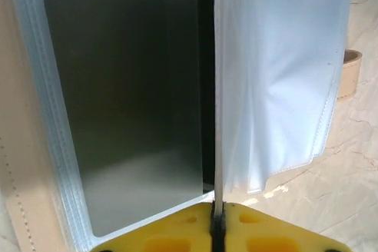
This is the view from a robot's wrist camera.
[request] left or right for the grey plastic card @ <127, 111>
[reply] left
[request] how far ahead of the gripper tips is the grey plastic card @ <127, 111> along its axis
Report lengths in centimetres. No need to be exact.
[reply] 3
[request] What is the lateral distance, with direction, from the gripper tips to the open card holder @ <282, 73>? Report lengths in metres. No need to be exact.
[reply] right: 0.03
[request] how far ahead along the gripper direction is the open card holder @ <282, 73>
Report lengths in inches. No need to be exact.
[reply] 2
